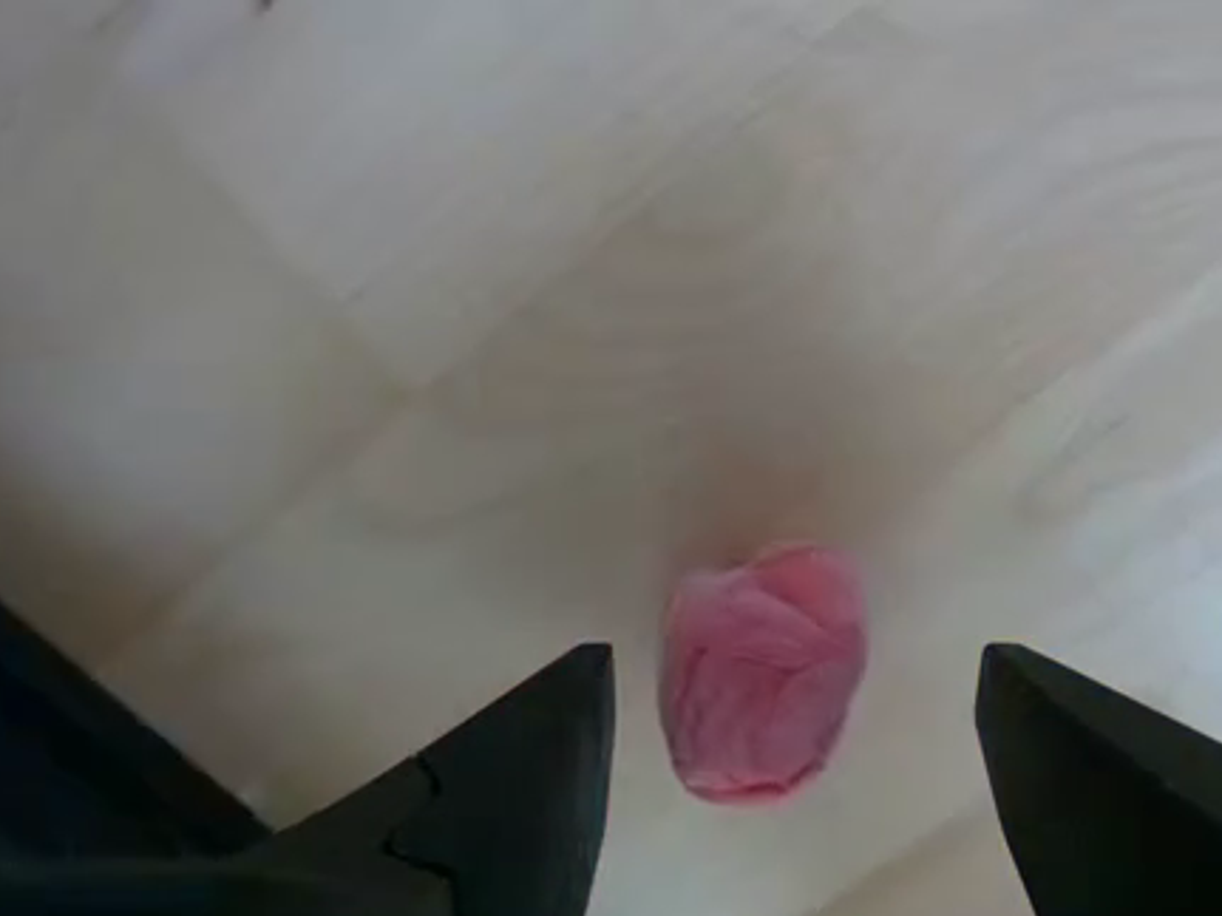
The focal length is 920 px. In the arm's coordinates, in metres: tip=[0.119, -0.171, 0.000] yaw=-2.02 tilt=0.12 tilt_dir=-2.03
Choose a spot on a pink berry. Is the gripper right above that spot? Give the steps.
Pink berry: at (764, 673)
Going straight down, the gripper lands at: (774, 679)
Error right in the picture ~ -0.003 m
Error up in the picture ~ 0.005 m
Picture right, in the arm's axes = (cos(yaw), sin(yaw)) = (cos(-2.02), sin(-2.02)) = (-0.434, -0.901)
Picture up, in the arm's axes = (-sin(yaw), cos(yaw)) = (0.901, -0.434)
Move = error right * picture right + error up * picture up = -0.003 * (-0.434, -0.901) + 0.005 * (0.901, -0.434) = (0.006, 0.001) m
Goal = tip + move = (0.119, -0.171) + (0.006, 0.001) = (0.125, -0.170) m
Length of the move = sqrt(0.006**2 + 0.001**2) = 0.006 m
Lined up (within 0.02 m)? 0.006 < 0.02, so yes
